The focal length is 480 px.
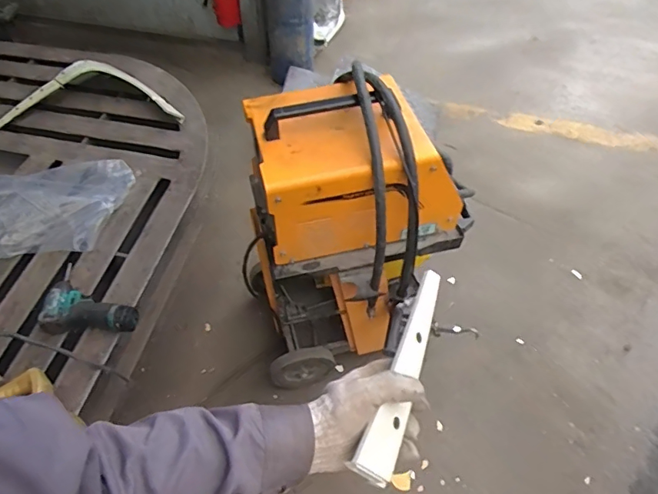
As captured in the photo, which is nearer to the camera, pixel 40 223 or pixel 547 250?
pixel 40 223

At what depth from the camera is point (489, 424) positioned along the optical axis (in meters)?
1.474

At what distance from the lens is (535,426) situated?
4.835 ft

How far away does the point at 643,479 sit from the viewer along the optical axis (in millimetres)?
1375

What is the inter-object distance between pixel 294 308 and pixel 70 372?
56.0 cm

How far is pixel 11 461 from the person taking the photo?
0.980 ft

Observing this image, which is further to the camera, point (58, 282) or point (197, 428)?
point (58, 282)

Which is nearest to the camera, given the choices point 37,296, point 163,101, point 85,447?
point 85,447

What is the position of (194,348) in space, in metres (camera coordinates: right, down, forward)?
(-0.476, 0.355, 1.651)

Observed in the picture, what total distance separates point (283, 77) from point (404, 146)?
5.343ft

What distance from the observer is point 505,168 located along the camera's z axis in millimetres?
2070

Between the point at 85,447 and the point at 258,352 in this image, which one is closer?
the point at 85,447

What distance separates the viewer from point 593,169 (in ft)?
6.993

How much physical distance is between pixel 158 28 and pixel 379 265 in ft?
6.565

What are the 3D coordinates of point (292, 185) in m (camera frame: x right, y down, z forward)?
(-0.068, -0.112, 0.878)

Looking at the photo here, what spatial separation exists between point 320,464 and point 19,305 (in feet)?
2.965

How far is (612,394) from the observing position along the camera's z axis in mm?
1524

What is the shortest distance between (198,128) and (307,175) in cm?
64.3

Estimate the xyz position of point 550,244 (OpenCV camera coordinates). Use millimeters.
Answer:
(812, -10, 1850)

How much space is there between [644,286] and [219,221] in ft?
4.778

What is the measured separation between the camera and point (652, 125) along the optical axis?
2241 millimetres

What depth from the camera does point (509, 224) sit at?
1.878 metres

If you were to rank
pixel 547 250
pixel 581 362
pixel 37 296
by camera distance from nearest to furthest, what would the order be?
1. pixel 37 296
2. pixel 581 362
3. pixel 547 250
